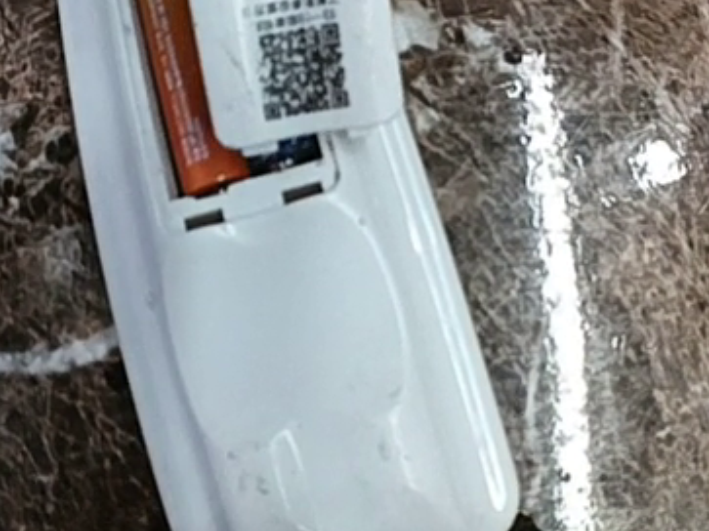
The distance between the camera and the spot at pixel [163, 194] comes out to 8.5cm.
From the camera's viewpoint, the farther of the spot at pixel [151, 141] and the spot at pixel [26, 157] is the spot at pixel [26, 157].
From the lens, the spot at pixel [489, 40] is about 11.2cm away.
distance from the spot at pixel [489, 40] to the spot at pixel [151, 141] is roughly 6.3cm
